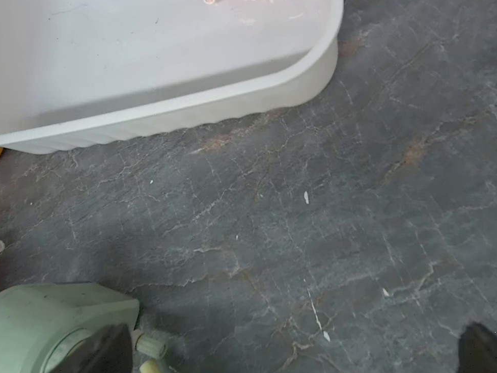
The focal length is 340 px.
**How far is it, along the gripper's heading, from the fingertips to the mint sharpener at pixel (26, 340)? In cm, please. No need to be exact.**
6 cm

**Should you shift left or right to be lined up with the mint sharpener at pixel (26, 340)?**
left

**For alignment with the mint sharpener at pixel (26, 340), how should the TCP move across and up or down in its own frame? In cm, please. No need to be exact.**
15 cm left, 9 cm down

